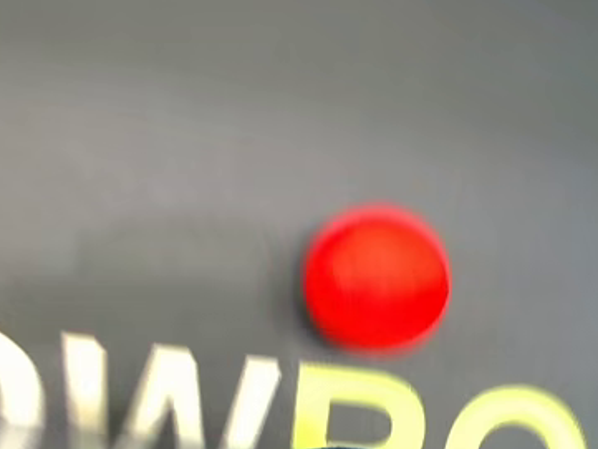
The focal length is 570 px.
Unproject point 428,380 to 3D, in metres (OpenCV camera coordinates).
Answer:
(0.035, 0.042, 0.156)

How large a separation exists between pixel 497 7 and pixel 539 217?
2.55 inches

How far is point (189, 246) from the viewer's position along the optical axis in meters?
0.15

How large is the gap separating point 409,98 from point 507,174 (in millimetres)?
36

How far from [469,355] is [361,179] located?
56 millimetres

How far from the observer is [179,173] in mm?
154

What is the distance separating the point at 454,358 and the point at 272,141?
77 millimetres

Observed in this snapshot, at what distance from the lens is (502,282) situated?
16.6cm

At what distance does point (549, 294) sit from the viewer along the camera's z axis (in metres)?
0.17

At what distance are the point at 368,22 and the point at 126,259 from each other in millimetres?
97

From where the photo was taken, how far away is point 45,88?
150 millimetres

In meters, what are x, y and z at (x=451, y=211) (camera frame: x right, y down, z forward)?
(0.043, -0.004, 0.167)

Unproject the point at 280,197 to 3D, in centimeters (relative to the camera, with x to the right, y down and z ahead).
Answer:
(-0.5, -0.7, 15.8)

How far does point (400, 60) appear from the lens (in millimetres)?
173

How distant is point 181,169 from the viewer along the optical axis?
0.15m

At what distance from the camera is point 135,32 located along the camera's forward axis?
6.19 inches

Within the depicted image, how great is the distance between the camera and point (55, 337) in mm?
139

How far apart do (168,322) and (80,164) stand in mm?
47
